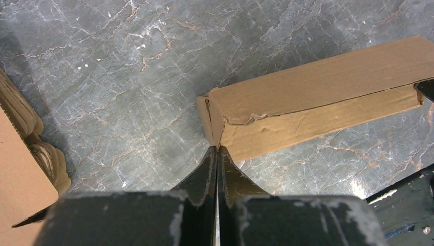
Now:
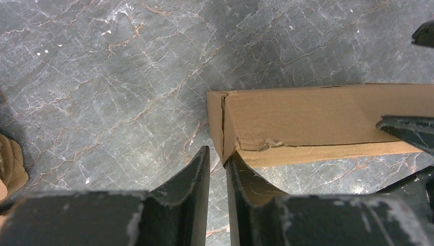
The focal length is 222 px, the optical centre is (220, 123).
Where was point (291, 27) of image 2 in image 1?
[309, 38]
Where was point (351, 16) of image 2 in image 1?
[364, 27]
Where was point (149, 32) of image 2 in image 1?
[180, 45]
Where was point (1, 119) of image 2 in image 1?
[46, 129]
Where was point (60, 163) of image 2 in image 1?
[99, 169]
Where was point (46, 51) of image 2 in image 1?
[86, 65]
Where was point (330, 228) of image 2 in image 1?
on the gripper
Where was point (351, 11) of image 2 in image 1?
[364, 22]
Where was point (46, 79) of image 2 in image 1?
[86, 91]
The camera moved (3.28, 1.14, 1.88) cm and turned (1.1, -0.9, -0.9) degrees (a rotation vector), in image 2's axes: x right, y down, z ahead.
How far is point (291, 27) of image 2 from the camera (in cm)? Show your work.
Match in image 1: (309, 38)
Lens distortion: small
Corrected for the turn = (309, 38) rotated by (-1.1, 0.9, 0.9) degrees = (314, 44)
Shift in x = 314 - 291 = 23 px
Pixels from centre = 314 - 220 = 94 px
Depth = (focal length × move right - pixels from centre × move ahead) / shift = (222 × 3.28 - 94 × 1.88) / 23 = (728.16 - 176.72) / 23 = 551.44 / 23 = 24.0 cm
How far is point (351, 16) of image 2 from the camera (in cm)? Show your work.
Match in image 1: (364, 27)
Lens distortion: small
Corrected for the turn = (364, 27) rotated by (-1.1, 0.9, 0.9) degrees = (369, 33)
Shift in x = 369 - 351 = 18 px
Pixels from centre = 369 - 220 = 149 px
Depth = (focal length × move right - pixels from centre × move ahead) / shift = (222 × 3.28 - 149 × 1.88) / 18 = (728.16 - 280.12) / 18 = 448.04 / 18 = 24.9 cm
